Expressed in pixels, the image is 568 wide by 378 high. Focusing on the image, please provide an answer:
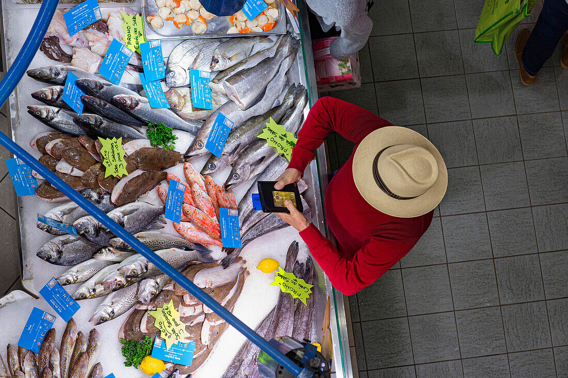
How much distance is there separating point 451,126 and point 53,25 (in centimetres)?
314

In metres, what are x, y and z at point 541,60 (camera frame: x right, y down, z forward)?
(2.25, -1.12, 3.21)

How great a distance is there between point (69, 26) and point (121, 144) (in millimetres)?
738

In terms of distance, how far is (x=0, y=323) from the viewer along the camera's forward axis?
177 centimetres

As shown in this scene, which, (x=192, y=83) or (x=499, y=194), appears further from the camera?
(x=499, y=194)

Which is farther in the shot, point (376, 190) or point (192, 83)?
point (192, 83)

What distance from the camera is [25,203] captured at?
1.88m

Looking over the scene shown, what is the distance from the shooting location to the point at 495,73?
11.5 feet

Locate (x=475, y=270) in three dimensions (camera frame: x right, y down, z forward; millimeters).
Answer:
(1692, 724, 3242)

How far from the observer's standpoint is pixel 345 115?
1.86 meters

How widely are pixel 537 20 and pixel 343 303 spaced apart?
3244 millimetres

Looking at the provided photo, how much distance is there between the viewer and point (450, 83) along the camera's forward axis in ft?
11.3

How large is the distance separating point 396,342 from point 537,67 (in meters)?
2.73

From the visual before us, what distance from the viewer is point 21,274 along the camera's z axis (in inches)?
71.7

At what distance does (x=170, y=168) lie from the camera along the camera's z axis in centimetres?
201

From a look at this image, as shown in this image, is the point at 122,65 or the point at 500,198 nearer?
the point at 122,65

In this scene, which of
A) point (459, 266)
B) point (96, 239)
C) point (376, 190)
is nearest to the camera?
point (376, 190)

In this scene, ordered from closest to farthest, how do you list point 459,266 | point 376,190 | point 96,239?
1. point 376,190
2. point 96,239
3. point 459,266

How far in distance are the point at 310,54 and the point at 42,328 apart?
198 cm

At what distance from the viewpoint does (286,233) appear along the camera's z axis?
2.05 meters

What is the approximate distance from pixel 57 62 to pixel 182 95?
0.68 metres

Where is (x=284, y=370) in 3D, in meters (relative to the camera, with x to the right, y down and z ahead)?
(0.00, 0.56, 1.13)

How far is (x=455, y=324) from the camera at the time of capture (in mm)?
3166
